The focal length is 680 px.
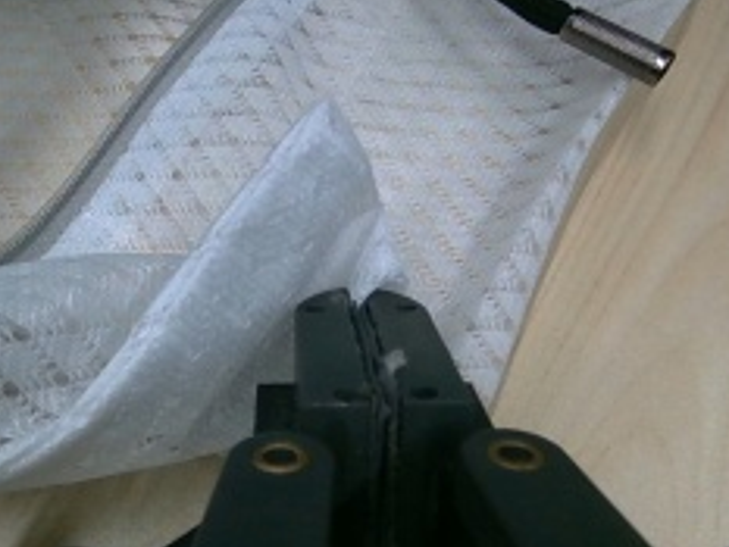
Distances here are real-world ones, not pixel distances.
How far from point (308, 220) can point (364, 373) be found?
2.6 centimetres

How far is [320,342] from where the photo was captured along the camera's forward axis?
0.087m

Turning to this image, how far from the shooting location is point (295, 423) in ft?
0.247

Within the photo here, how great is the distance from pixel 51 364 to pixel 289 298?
0.033 m

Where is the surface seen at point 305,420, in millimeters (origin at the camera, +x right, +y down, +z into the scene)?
(-7, 16, 75)

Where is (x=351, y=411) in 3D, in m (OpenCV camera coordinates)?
(-0.002, 0.015, 0.075)

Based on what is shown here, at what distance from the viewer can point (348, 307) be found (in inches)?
3.78

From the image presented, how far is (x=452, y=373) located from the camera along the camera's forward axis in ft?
0.265

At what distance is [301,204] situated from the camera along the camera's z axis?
0.095 m

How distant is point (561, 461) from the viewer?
6.9cm

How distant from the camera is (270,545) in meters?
0.056

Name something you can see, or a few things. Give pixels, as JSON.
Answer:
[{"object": "mesh bag", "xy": [154, 301]}]

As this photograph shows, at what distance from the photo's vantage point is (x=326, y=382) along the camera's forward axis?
0.078 metres
